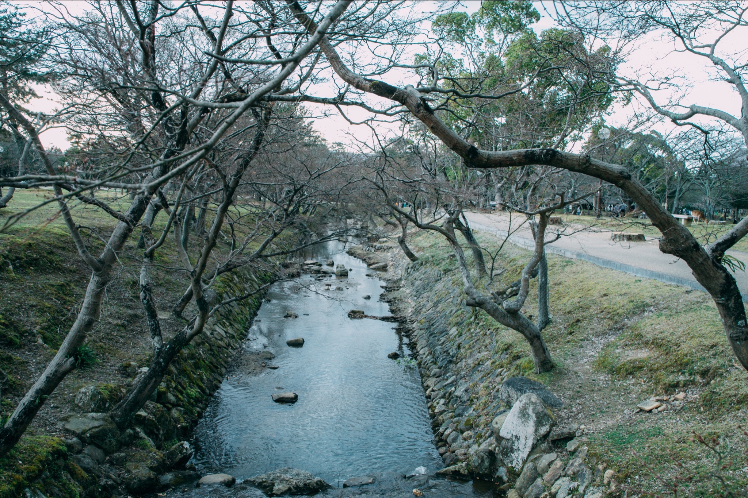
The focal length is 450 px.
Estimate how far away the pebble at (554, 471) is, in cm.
629.7
